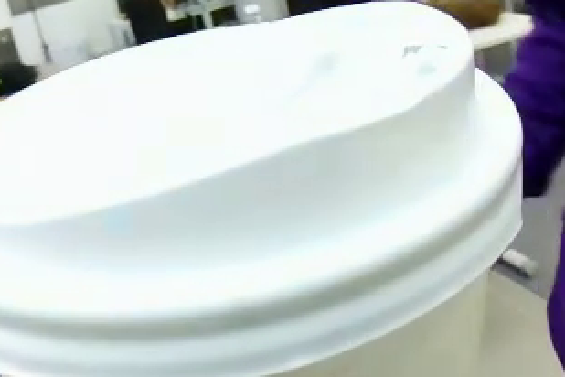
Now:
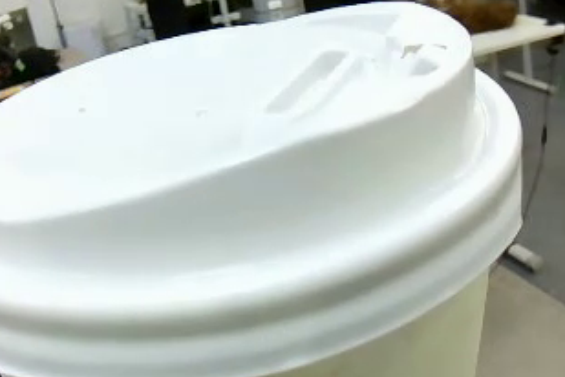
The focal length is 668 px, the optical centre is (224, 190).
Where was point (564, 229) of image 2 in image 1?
[557, 231]
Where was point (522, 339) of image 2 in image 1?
[517, 344]
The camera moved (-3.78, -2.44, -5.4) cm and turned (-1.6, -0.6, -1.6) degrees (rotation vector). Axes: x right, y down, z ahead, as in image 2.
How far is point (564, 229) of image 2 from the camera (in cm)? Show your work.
Match in image 1: (557, 231)
Lens distortion: too large to triangulate
Estimated depth: about 247.1 cm
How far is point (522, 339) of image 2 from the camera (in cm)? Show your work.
Match in image 1: (517, 344)
Lens distortion: too large to triangulate
Estimated depth: about 189.3 cm
